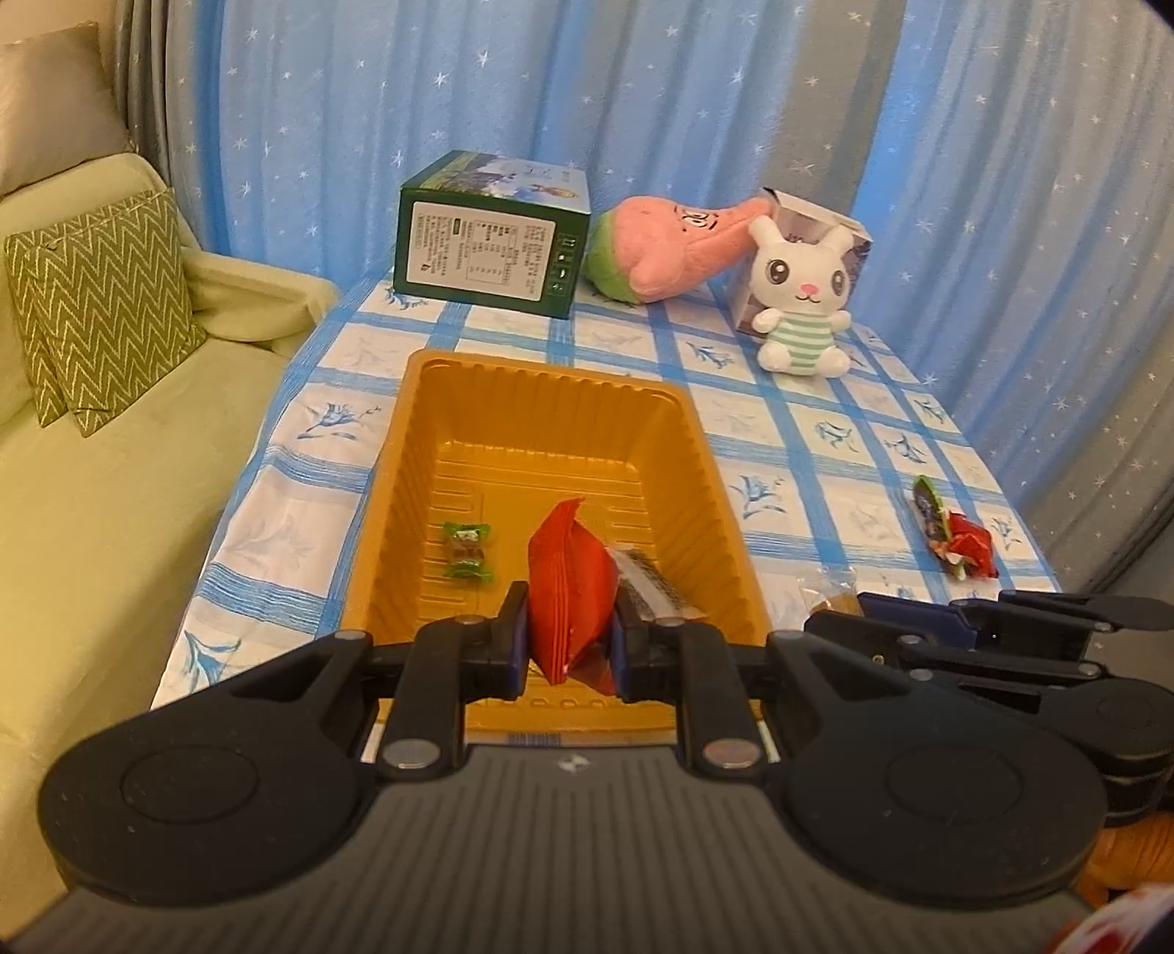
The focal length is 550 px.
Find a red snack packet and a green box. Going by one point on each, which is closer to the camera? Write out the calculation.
Red snack packet: pixel (572, 571), depth: about 13.0 cm
Green box: pixel (491, 230), depth: about 53.6 cm
Compare the depths: 13.0 < 53.6
Answer: red snack packet
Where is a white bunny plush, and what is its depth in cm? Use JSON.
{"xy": [800, 282], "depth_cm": 55.9}
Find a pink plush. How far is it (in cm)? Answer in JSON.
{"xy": [654, 246], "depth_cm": 60.6}
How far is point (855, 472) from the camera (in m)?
0.507
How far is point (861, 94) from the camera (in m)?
0.595
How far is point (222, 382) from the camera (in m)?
0.914
